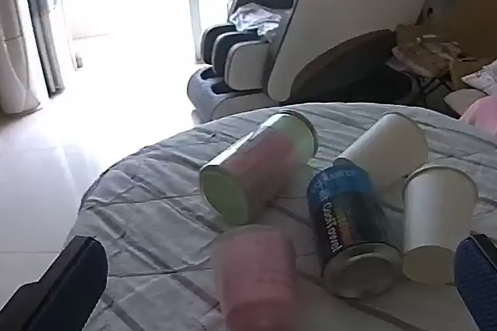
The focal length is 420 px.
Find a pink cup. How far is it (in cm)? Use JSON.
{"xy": [257, 279], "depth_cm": 26.8}
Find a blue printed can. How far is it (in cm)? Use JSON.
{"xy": [350, 236], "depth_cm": 29.8}
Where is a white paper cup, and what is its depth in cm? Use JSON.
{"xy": [438, 225], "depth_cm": 30.6}
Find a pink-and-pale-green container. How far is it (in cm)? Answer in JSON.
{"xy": [258, 174], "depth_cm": 38.8}
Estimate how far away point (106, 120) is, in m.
2.194
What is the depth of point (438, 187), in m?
0.335
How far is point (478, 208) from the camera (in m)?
0.390
